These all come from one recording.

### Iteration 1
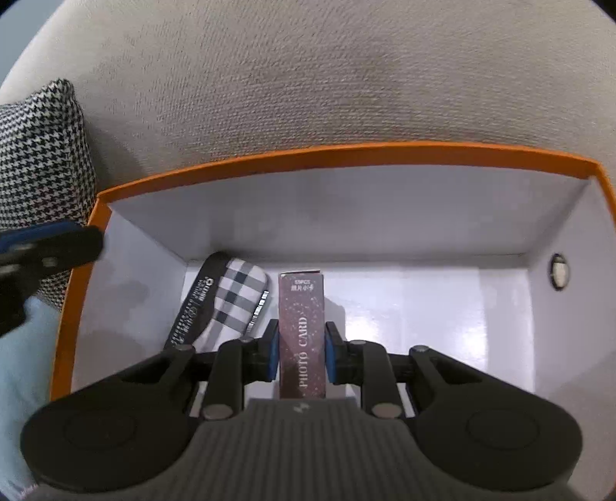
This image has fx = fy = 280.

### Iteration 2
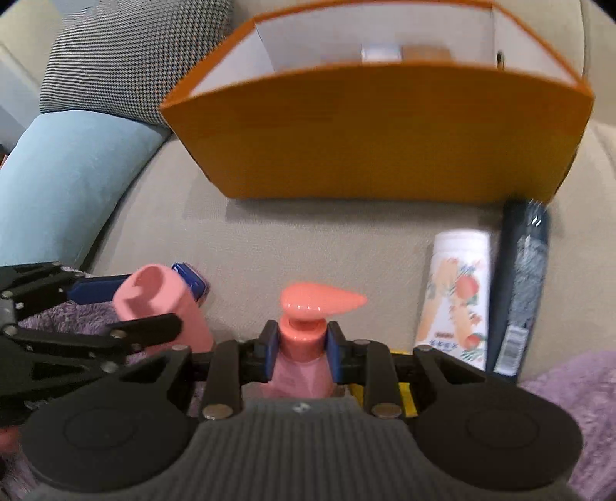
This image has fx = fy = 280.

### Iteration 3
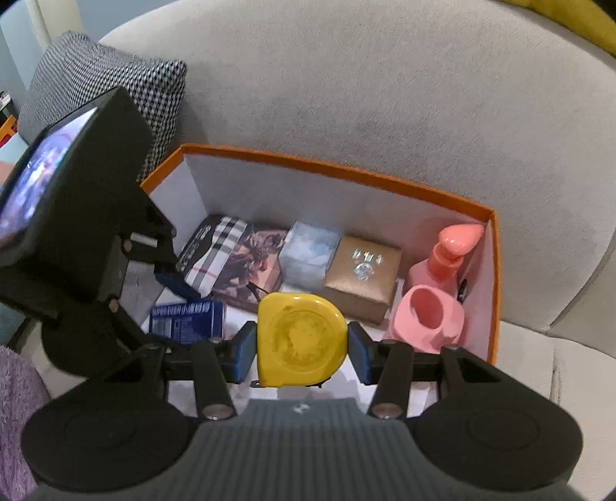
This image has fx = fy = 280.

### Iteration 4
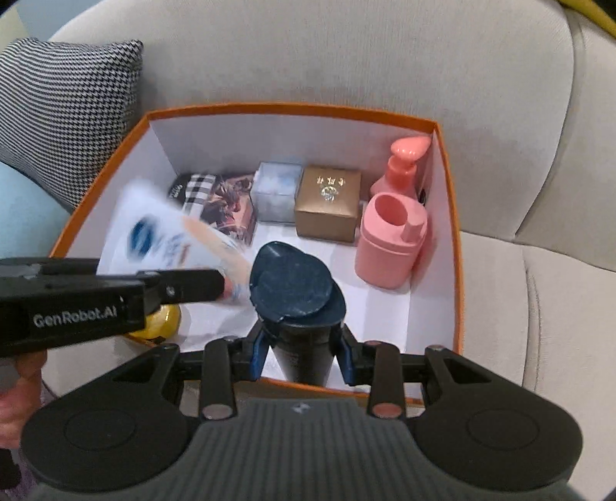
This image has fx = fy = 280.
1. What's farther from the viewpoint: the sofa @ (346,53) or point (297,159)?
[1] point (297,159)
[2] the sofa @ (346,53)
1
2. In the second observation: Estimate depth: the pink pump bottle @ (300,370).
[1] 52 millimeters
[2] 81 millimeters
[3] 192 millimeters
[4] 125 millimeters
4
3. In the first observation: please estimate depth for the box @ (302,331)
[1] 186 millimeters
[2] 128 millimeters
2
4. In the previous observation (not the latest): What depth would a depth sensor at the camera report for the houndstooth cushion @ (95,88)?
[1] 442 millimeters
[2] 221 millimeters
2
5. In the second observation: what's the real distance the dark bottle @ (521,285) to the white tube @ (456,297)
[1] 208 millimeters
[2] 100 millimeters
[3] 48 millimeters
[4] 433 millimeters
3
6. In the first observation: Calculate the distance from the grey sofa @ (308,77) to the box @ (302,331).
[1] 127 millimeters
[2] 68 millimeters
1
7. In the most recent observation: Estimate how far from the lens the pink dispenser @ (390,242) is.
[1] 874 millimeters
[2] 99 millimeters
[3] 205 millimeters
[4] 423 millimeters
3
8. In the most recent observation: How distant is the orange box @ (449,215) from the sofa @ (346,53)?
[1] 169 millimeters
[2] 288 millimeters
1
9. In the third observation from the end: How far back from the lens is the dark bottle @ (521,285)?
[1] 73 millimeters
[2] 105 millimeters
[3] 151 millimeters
3
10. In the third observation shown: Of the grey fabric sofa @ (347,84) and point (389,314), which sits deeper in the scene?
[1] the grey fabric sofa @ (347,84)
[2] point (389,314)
2
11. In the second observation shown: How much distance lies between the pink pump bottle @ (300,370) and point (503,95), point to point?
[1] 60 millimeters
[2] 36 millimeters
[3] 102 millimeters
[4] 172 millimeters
4
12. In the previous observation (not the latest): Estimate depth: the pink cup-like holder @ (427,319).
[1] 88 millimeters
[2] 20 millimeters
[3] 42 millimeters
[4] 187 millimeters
4
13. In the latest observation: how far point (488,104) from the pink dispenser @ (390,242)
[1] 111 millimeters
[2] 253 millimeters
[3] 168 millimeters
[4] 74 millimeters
3
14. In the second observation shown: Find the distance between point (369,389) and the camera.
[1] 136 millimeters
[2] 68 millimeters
2
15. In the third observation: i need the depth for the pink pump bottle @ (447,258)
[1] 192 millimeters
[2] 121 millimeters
1
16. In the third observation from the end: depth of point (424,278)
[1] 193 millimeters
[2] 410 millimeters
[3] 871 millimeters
1
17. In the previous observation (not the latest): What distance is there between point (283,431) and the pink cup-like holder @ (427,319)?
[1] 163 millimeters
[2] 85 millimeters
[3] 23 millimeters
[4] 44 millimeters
1
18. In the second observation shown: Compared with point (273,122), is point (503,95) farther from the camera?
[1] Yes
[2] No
2
